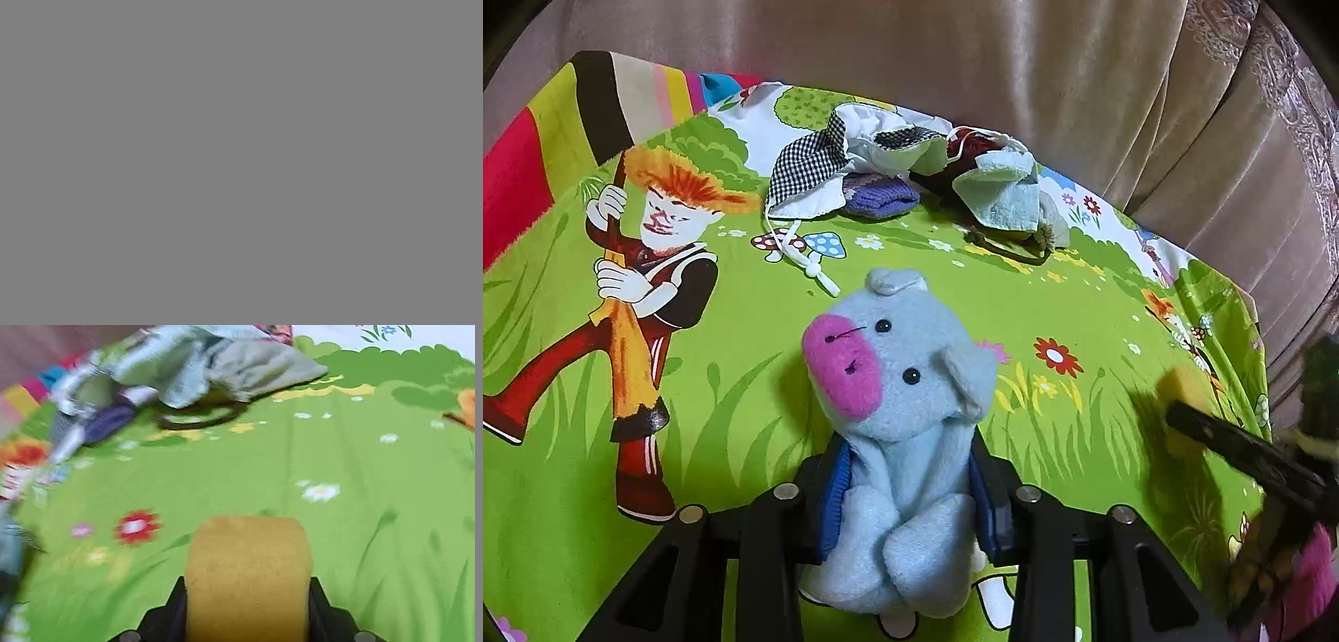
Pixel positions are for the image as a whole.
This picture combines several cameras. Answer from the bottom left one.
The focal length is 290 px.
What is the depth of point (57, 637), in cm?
14.3
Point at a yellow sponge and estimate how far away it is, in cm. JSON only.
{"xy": [247, 601], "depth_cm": 9.3}
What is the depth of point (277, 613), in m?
0.091
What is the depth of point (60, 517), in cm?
22.8
